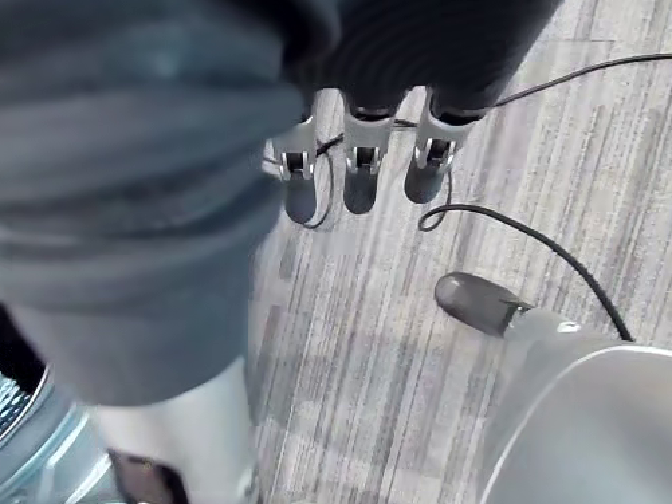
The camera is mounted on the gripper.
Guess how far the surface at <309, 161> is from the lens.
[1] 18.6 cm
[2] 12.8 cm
2

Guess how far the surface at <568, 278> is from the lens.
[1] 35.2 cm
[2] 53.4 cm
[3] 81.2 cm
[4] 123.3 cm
2

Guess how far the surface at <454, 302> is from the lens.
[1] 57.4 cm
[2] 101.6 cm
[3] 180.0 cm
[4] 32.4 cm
1

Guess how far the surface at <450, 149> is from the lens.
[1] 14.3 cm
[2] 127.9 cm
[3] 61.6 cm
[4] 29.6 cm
1

